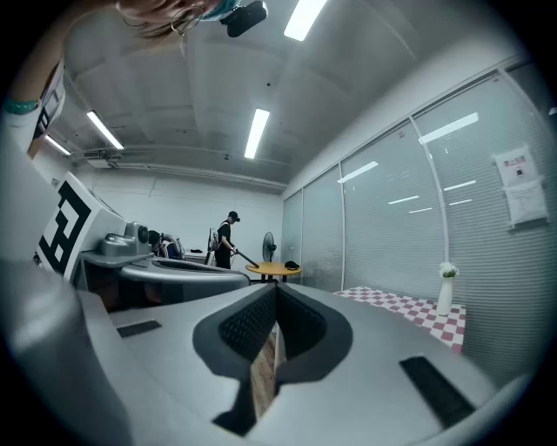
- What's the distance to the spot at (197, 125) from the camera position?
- about 95.4 inches
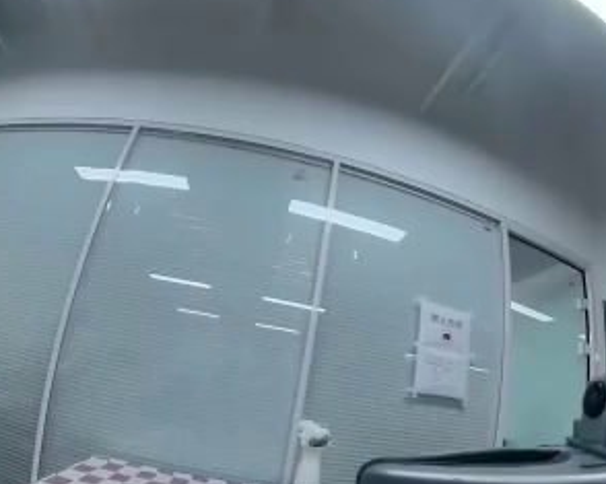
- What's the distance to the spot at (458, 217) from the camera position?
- about 69.7 inches
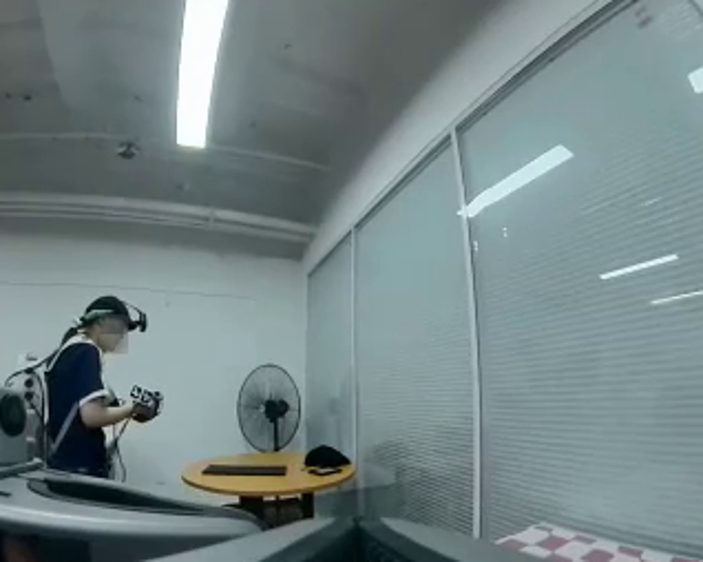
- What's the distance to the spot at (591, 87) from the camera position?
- about 35.7 inches
